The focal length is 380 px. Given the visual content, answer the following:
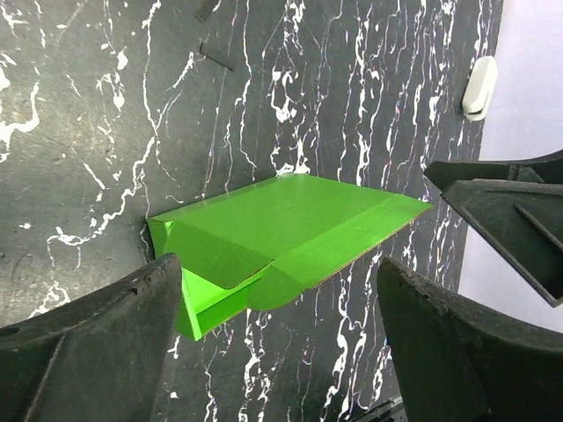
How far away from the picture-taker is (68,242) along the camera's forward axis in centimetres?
20.2

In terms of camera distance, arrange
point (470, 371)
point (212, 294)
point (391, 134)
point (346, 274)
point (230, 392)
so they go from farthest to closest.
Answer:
point (391, 134)
point (346, 274)
point (230, 392)
point (212, 294)
point (470, 371)

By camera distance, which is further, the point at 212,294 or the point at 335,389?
the point at 335,389

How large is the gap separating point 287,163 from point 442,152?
1.139 feet

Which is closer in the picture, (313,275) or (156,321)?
(156,321)

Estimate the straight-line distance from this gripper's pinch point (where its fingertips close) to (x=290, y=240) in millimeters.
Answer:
43

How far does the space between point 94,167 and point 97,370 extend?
0.500 ft

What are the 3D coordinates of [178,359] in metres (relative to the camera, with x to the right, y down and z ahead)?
(-0.072, 0.103, 0.262)

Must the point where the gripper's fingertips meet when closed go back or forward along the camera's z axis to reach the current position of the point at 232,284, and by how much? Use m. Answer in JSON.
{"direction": "forward", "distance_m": 0.023}

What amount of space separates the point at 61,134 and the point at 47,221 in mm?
45

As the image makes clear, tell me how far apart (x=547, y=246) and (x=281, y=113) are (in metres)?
0.20

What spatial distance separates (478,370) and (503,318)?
0.77 inches

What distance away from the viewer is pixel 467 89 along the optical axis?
23.82 inches

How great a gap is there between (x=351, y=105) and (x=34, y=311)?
0.31 metres

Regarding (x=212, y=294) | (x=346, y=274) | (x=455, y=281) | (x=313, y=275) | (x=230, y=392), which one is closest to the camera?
(x=313, y=275)

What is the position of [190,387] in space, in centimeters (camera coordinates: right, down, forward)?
(-6.5, 12.7, 27.2)

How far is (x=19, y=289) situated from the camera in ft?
0.61

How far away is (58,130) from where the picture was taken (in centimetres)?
19.3

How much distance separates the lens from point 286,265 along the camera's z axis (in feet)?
0.56

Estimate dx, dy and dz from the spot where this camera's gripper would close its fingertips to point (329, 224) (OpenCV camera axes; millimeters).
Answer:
(28, -12, 57)

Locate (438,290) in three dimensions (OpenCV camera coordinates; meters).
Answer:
(0.042, 0.022, 0.102)

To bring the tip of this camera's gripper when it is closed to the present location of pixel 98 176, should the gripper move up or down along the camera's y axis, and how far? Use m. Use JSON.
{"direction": "up", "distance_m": 0.038}

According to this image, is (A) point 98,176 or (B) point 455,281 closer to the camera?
(A) point 98,176

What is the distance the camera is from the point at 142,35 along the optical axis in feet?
0.72

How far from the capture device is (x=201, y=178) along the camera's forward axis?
0.26m

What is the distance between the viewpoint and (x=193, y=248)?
0.20m

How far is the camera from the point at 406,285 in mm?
112
